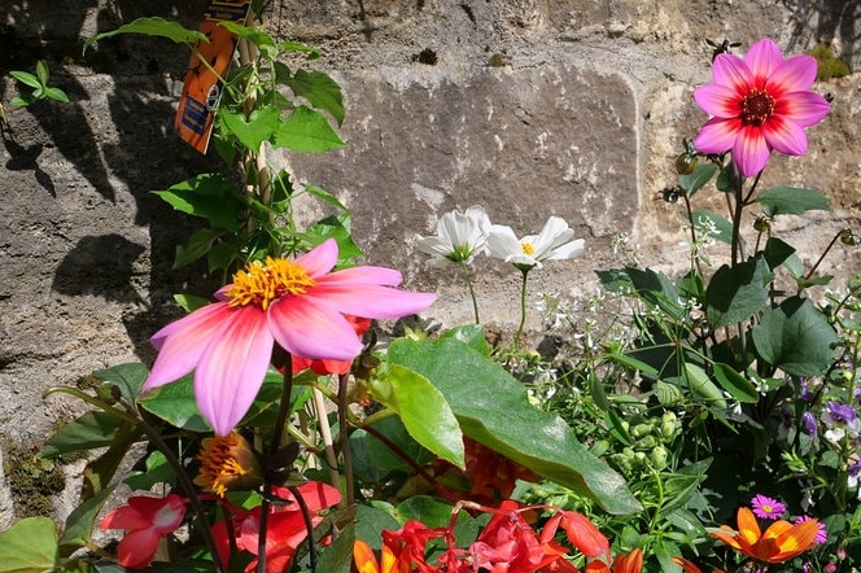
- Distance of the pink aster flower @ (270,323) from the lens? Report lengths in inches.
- around 16.0 inches
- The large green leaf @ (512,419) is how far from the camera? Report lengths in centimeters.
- around 52.0 centimeters
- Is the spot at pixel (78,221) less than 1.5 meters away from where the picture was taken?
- yes
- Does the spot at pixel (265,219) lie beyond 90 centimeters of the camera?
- no
